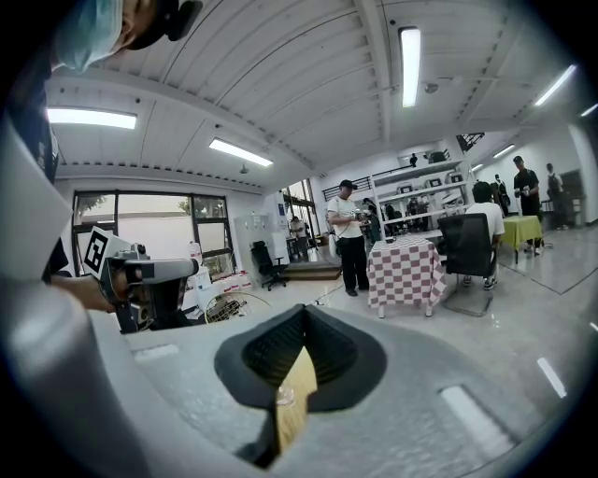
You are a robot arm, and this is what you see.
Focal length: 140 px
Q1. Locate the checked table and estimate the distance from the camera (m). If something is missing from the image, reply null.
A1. 406,271, 1.15 m

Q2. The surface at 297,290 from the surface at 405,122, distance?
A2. approximately 4.26 m

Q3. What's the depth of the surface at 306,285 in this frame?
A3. approximately 3.00 m

